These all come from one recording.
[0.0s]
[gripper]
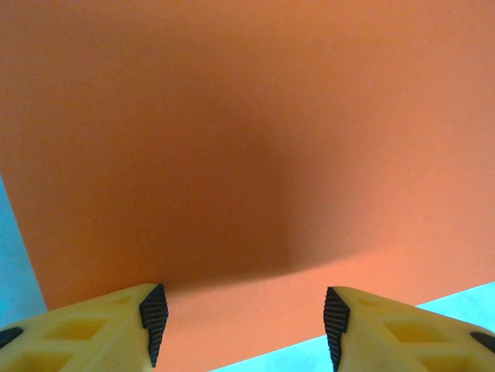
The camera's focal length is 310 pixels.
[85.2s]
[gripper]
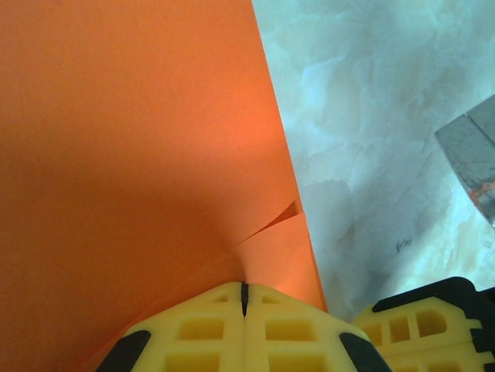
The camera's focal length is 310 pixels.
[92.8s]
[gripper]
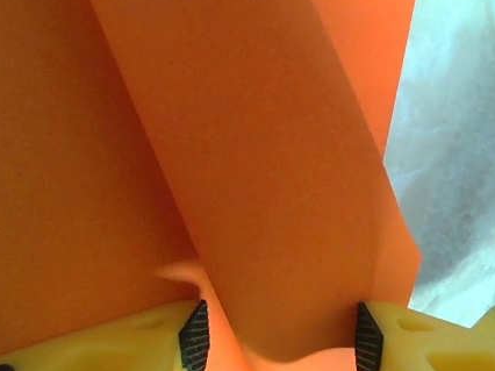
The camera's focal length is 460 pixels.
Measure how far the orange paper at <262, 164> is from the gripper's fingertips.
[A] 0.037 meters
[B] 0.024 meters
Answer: [A] 0.037 meters
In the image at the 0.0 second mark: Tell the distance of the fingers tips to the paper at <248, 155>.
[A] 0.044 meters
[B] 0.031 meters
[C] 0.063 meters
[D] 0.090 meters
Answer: [A] 0.044 meters
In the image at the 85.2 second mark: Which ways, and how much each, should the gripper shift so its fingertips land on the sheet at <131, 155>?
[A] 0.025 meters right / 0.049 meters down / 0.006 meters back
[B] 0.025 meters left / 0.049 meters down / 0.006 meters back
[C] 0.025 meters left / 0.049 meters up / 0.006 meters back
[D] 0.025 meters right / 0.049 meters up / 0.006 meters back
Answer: [C] 0.025 meters left / 0.049 meters up / 0.006 meters back
